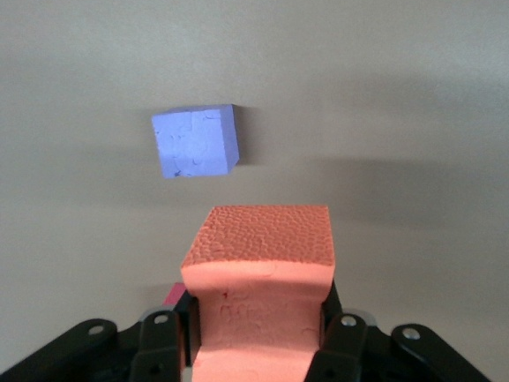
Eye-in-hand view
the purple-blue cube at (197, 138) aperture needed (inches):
2.9
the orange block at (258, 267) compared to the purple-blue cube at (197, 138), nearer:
orange block
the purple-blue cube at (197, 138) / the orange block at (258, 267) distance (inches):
7.7
